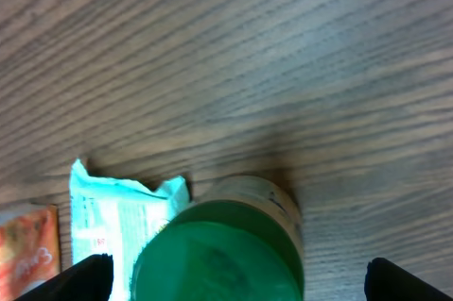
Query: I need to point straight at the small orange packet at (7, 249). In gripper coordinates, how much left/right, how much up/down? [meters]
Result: You'd move 0.136 m to the left and 0.050 m down.
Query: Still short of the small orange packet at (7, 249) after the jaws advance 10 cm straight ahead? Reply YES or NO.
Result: NO.
